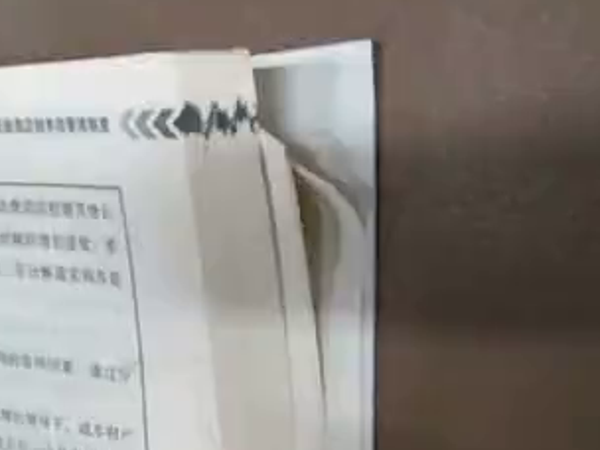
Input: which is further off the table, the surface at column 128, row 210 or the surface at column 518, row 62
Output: The surface at column 128, row 210 is higher.
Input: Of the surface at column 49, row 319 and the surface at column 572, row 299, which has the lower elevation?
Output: It's the surface at column 572, row 299.
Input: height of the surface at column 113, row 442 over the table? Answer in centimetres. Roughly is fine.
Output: It's 2 cm up.
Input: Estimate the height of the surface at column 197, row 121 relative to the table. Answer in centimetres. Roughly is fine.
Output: It's 2 cm up.
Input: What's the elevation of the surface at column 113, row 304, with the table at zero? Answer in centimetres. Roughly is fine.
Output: It's 2 cm up.
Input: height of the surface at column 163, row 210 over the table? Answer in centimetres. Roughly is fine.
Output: Its height is 2 cm.
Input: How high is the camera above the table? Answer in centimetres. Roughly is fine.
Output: It's 10 cm up.
